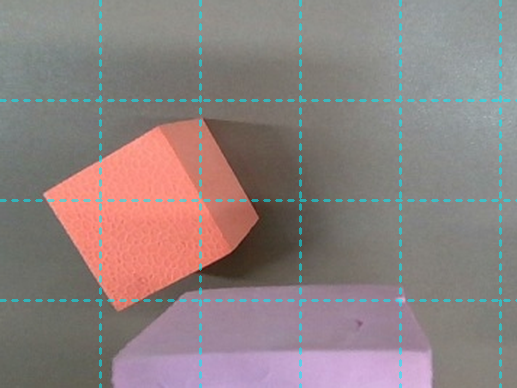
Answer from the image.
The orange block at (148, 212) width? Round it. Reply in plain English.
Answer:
3 inches wide.
